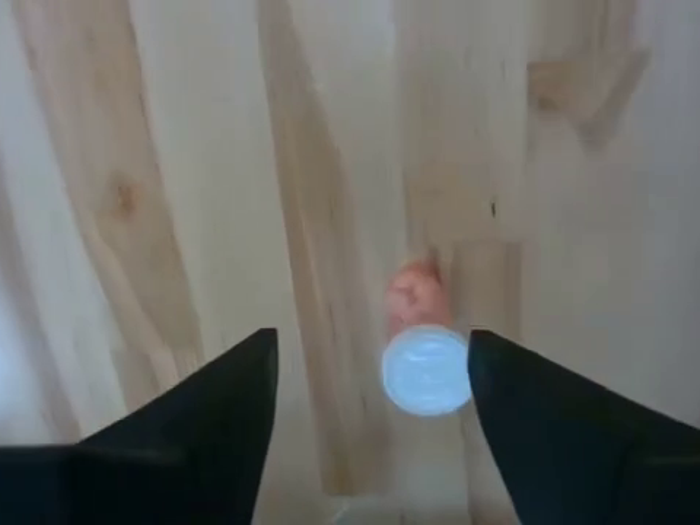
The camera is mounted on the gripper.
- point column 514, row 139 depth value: 17.1 cm
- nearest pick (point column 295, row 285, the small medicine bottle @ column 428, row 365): the small medicine bottle @ column 428, row 365
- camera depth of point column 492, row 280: 18.9 cm
